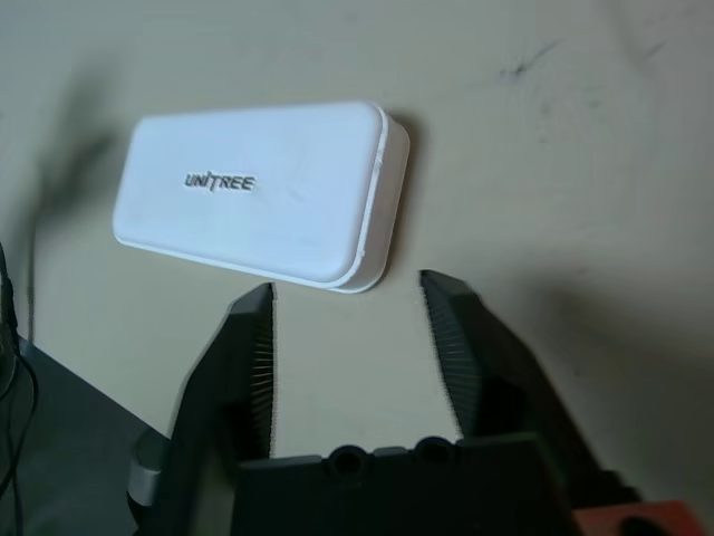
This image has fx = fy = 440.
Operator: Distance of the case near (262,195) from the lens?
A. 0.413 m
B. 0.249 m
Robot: B
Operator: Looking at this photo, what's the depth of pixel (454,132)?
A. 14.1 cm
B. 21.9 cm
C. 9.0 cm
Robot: B
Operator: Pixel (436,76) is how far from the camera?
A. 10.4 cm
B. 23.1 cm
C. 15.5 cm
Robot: B
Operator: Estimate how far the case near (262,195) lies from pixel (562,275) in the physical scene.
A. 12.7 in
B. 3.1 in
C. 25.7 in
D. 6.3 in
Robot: D
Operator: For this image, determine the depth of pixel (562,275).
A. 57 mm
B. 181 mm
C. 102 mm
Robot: B
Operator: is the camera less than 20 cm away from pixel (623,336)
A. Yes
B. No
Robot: A
